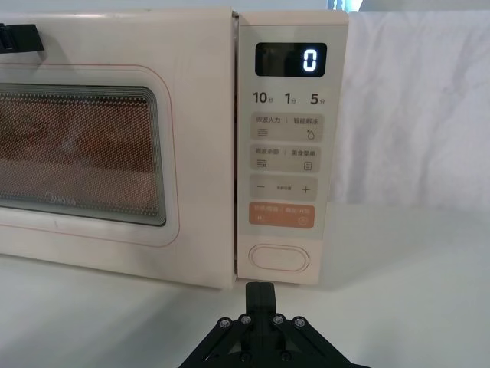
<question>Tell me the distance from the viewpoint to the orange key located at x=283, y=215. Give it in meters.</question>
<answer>0.274 meters.</answer>
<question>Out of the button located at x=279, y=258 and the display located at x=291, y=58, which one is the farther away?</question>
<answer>That would be the button.</answer>
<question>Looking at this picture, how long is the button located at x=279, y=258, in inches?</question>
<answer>2.3 inches.</answer>
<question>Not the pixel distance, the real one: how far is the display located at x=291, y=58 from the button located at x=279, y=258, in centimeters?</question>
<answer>Around 17.9 centimeters.</answer>
